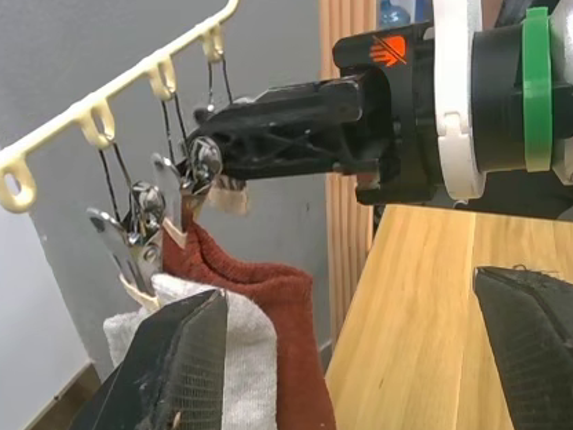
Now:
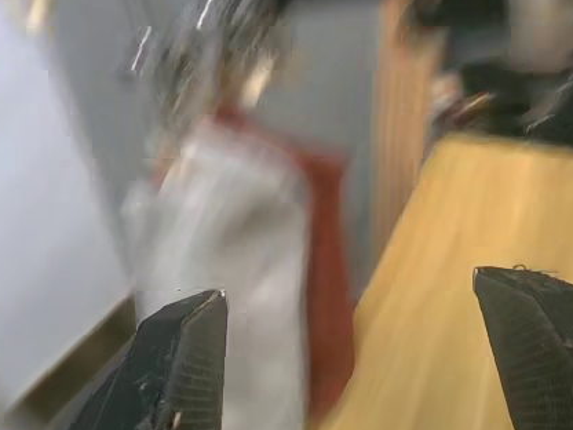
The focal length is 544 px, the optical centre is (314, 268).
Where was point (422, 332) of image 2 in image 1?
[385, 404]
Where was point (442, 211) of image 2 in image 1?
[396, 277]
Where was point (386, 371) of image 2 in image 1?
out of view
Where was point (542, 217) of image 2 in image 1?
hidden
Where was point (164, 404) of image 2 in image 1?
on the gripper
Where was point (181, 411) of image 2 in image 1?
on the gripper
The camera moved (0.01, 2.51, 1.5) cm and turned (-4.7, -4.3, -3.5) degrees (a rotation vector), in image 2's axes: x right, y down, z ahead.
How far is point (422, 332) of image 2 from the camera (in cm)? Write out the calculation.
In image 1: (385, 404)
Lens distortion: small
With the camera's turn undone = (385, 404) rotated by (4.7, 4.3, 3.5) degrees = (418, 364)
Disparity in y = 364 - 332 = 32 px
Pixels from centre = 364 - 268 = 96 px
Depth = (focal length * move down - pixels from centre * move ahead) / disparity = (544 * 2.51 - 96 * 1.5) / 32 = (1365.44 - 144) / 32 = 1221.44 / 32 = 38.2 cm
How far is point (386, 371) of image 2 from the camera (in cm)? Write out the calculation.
In image 1: out of view, so can't triangulate
Depth by eye ~ 35.1 cm
